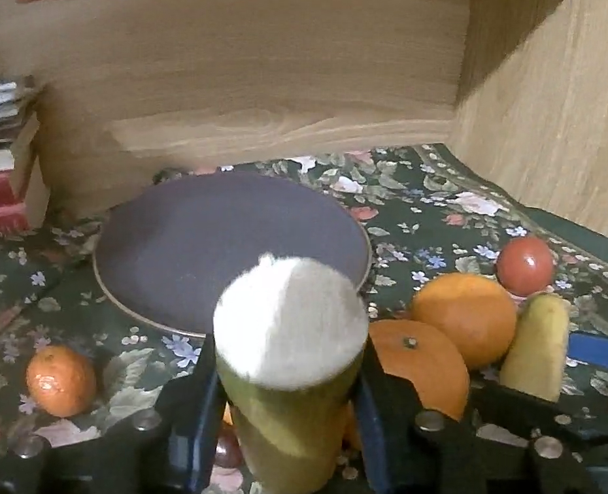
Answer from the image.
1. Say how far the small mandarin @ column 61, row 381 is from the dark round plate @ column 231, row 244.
16.5 centimetres
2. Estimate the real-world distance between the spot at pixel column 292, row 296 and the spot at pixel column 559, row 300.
20.5 centimetres
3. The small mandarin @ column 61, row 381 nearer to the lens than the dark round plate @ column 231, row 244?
yes
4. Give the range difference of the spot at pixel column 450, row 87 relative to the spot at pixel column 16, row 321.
27.6 centimetres
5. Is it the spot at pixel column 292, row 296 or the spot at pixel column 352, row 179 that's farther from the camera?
the spot at pixel column 352, row 179
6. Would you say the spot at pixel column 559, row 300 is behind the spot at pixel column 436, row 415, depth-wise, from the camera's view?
yes
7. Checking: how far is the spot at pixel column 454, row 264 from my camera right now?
30.9 centimetres
